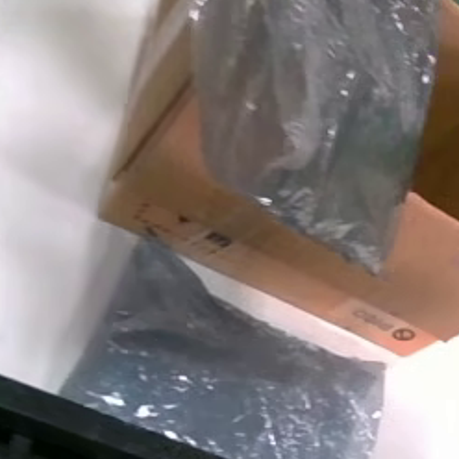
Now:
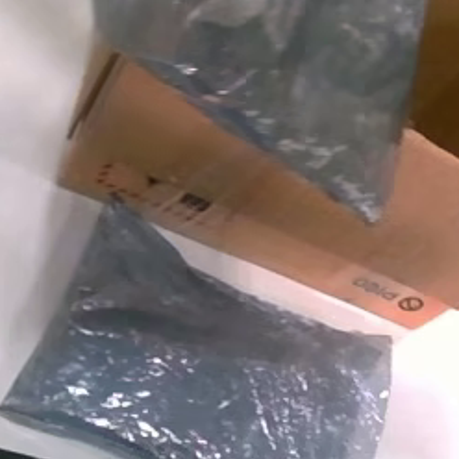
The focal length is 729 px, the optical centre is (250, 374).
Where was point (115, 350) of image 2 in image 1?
[146, 367]
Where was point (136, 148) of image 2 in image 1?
[172, 192]
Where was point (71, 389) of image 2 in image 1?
[107, 399]
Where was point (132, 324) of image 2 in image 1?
[161, 345]
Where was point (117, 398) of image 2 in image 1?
[147, 409]
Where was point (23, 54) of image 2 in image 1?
[72, 99]
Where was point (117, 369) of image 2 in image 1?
[148, 384]
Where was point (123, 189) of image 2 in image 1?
[156, 225]
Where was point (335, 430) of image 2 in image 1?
[332, 444]
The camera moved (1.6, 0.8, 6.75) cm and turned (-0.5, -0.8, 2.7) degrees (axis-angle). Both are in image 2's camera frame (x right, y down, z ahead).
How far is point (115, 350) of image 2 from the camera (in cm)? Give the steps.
Match in image 1: (146, 367)
Lens distortion: small
With the camera's turn undone = (146, 367) rotated by (0.5, 0.8, -2.7) degrees = (156, 365)
Shift in x = 156 - 115 = 41 px
Pixels from centre = 156 - 250 = -94 px
Depth = (focal length * move right - pixels from centre * move ahead) / shift = (729 * 1.6 - (-94) * 6.75) / 41 = (1166.4 - (-634.5)) / 41 = 1800.9 / 41 = 43.9 cm
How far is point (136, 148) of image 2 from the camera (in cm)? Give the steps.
Match in image 1: (172, 192)
Lens distortion: small
With the camera's turn undone = (172, 192) rotated by (0.5, 0.8, -2.7) degrees = (173, 189)
Shift in y = 189 - 148 = 41 px
Pixels from centre = 189 - 374 = -185 px
Depth = (focal length * move down - pixels from centre * move ahead) / shift = (729 * 0.8 - (-185) * 6.75) / 41 = (583.2 - (-1248.75)) / 41 = 1831.95 / 41 = 44.7 cm
